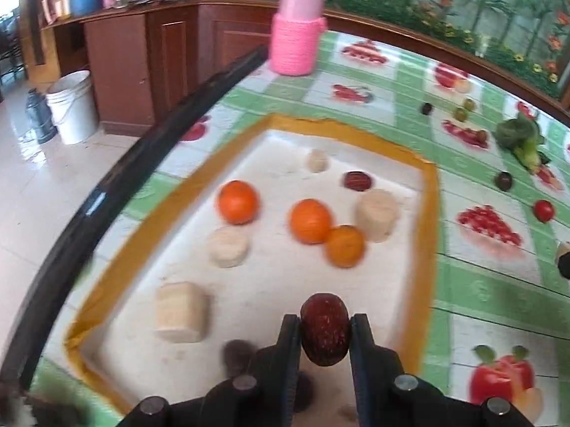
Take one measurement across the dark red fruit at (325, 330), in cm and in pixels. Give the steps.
Actual size ≈ 3.0 cm
Edge pixels: (325, 293), (325, 367)
Apparent size = 367 - 293 = 74 px
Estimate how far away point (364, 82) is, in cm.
48.0
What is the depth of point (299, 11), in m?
0.354
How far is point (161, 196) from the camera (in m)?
0.247
